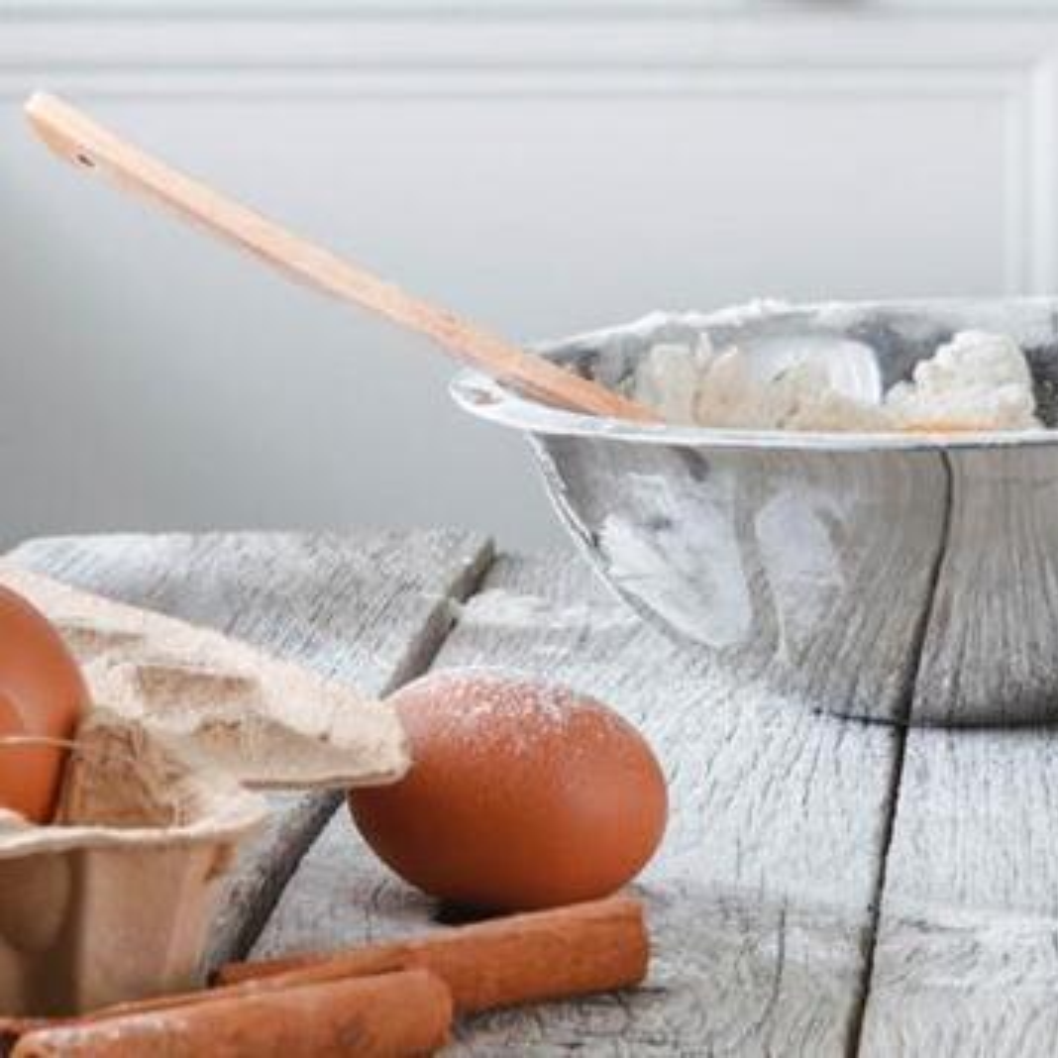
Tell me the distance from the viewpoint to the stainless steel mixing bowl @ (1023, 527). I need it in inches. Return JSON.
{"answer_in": 43.1}
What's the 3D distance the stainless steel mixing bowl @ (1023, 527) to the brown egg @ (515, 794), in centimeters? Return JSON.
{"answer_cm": 16.5}
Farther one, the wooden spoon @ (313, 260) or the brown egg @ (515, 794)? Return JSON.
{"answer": "wooden spoon"}
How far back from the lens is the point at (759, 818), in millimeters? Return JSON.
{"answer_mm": 1053}
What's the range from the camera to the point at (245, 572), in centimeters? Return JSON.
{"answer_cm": 128.5}
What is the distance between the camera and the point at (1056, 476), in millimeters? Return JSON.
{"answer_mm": 1091}
